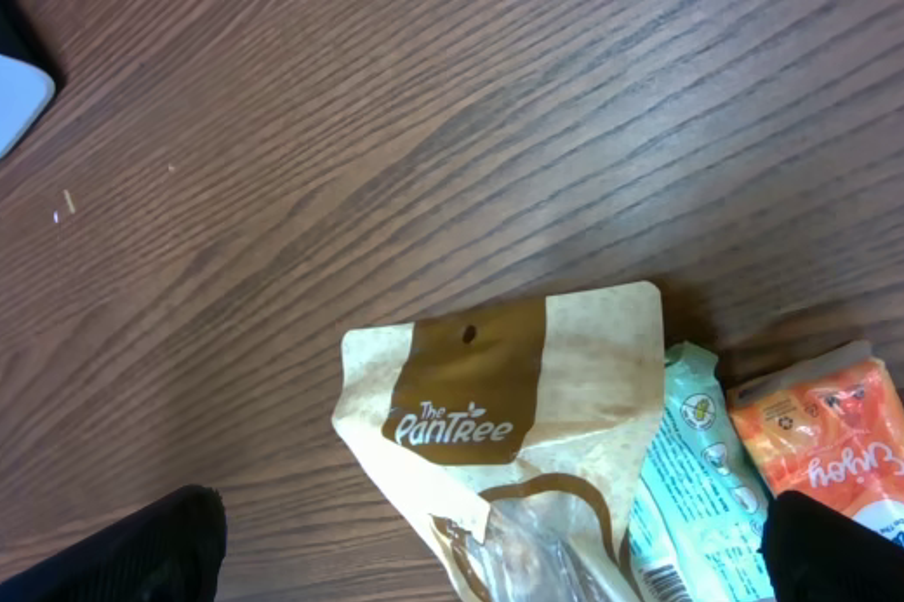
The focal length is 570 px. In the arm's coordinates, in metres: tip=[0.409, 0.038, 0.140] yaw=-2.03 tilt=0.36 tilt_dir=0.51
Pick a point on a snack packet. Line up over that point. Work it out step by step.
Snack packet: at (821, 420)
Spot straight below the gripper: (592, 347)
Offset right in the picture ≈ 0.075 m
Offset up in the picture ≈ -0.021 m
Picture right, in the arm's axes = (cos(yaw), sin(yaw)) = (cos(-2.03), sin(-2.03)) = (-0.443, -0.896)
Picture up, in the arm's axes = (-sin(yaw), cos(yaw)) = (0.896, -0.443)
Move = offset right · picture right + offset up · picture up = 0.075 · (-0.443, -0.896) + (-0.021) · (0.896, -0.443) = (-0.052, -0.058) m
Goal = tip + move = (0.409, 0.038) + (-0.052, -0.058) = (0.357, -0.020) m
Distance to move = √((-0.052)² + (-0.058)²) = 0.078 m
Lined up before moving (within 0.02 m)? 0.078 ≥ 0.02, so no
